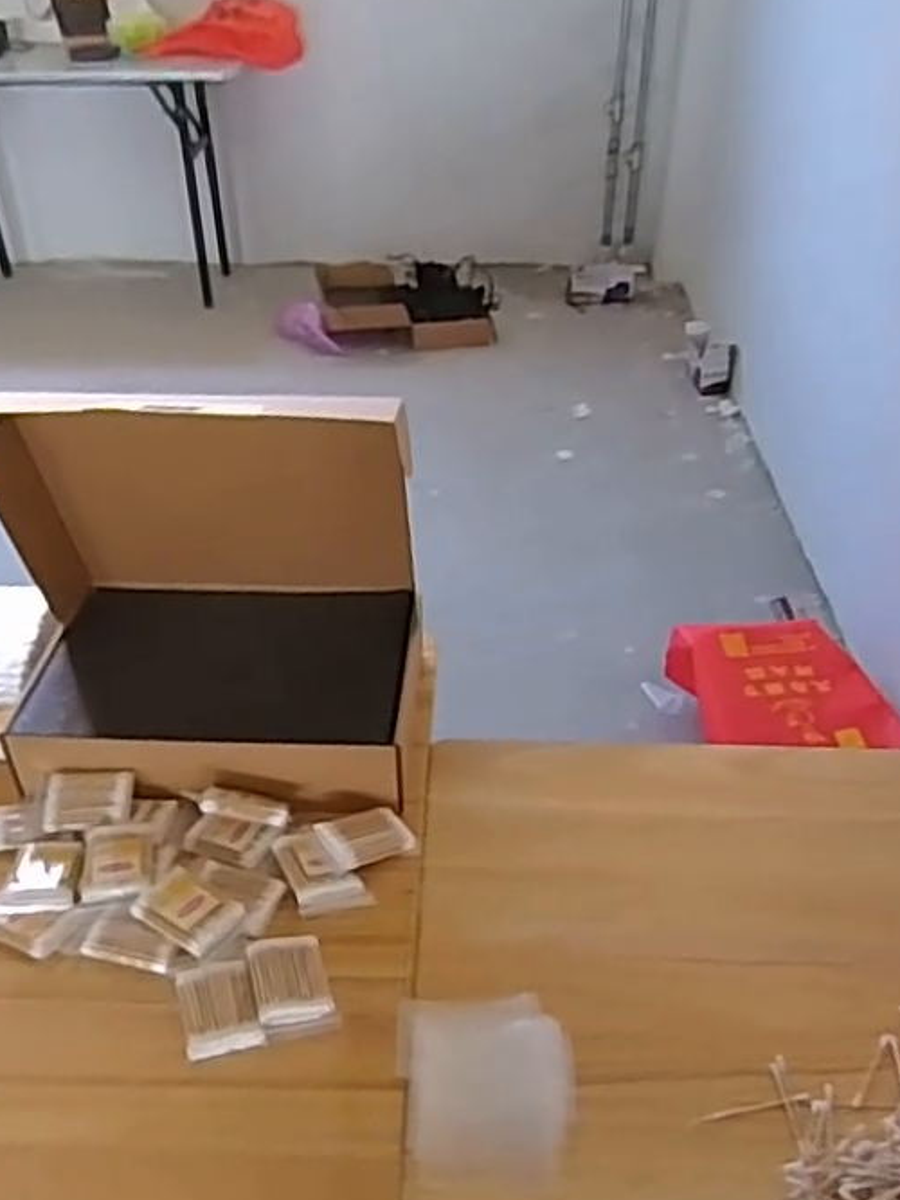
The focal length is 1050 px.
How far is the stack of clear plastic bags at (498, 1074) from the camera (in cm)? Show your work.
Opposite edges: (487, 1000), (488, 1174)
True span ≈ 12.7 cm
Apparent span = sqrt((488 - 487)^2 + (1174 - 1000)^2) = 174 px
Depth = focal length * true span / apparent span = 1050 * 12.7 / 174 = 76.6 cm
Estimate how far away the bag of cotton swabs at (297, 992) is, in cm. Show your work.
Opposite edges: (280, 937), (300, 1034)
True span ≈ 7.7 cm
Apparent span = sqrt((300 - 280)^2 + (1034 - 937)^2) = 99 px
Depth = focal length * true span / apparent span = 1050 * 7.7 / 99 = 81.7 cm
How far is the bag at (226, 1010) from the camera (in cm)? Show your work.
Opposite edges: (204, 963), (228, 1056)
True span ≈ 7.3 cm
Apparent span = sqrt((228 - 204)^2 + (1056 - 963)^2) = 96 px
Depth = focal length * true span / apparent span = 1050 * 7.3 / 96 = 79.8 cm
